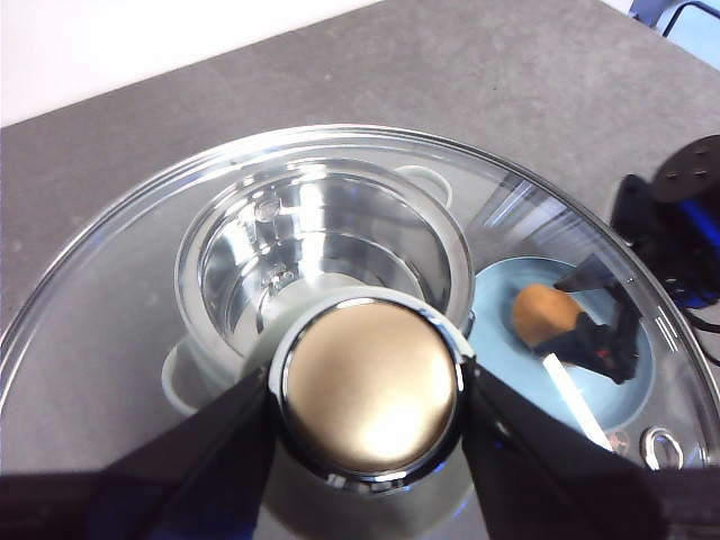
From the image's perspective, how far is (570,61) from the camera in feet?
2.783

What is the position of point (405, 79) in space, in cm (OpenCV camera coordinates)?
(5.8, -29.4, 78.7)

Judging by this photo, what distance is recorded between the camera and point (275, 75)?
2.526 feet

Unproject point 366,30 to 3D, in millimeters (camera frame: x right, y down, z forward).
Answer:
(-3, -403, 862)

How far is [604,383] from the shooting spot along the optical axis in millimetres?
506

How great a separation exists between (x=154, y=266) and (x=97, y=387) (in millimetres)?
137

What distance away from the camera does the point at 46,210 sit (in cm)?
59.2

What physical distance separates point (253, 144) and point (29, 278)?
18.25 inches

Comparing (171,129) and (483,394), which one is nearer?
(483,394)

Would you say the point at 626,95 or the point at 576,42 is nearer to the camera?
the point at 626,95

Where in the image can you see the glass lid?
(339, 191)

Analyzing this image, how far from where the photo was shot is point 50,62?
64.4 cm

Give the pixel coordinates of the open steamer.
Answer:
(327, 253)

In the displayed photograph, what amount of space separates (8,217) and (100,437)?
301 mm

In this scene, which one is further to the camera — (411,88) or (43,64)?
(411,88)

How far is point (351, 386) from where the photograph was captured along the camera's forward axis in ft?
0.350

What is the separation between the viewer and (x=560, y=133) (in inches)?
29.04

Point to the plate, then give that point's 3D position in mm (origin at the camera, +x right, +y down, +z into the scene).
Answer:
[495, 339], at (131, 71, 526)

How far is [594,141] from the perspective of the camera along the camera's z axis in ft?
2.404

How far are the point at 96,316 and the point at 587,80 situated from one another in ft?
2.545
